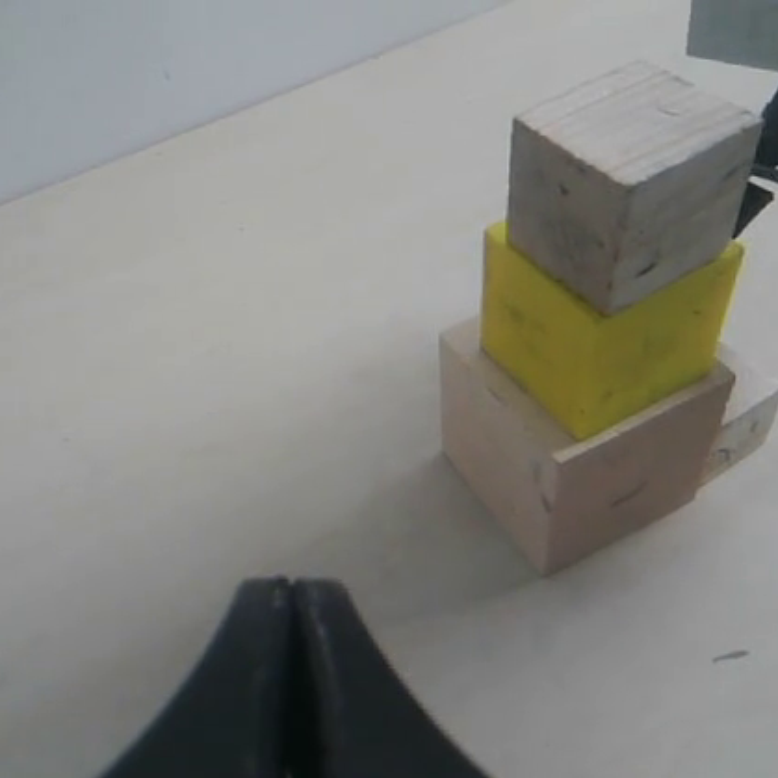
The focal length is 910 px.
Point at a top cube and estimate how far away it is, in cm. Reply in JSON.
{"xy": [630, 171], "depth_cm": 25.3}
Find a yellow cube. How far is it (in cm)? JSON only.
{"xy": [593, 366], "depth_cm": 30.0}
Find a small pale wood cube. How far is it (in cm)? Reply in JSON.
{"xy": [567, 496], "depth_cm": 34.4}
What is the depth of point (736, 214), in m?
0.277
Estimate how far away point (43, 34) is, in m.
0.560
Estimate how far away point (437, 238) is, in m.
0.538
